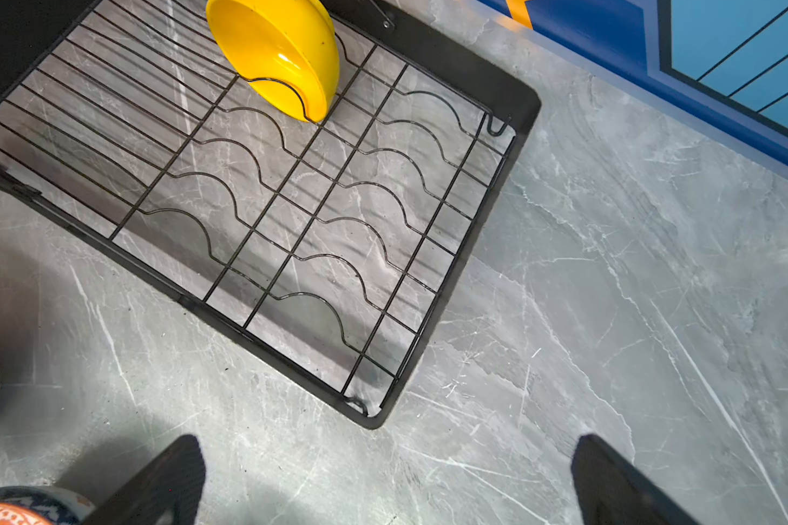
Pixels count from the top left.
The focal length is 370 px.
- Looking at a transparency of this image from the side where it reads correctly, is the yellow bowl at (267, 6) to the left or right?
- left
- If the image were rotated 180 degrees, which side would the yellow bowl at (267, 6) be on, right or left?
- right
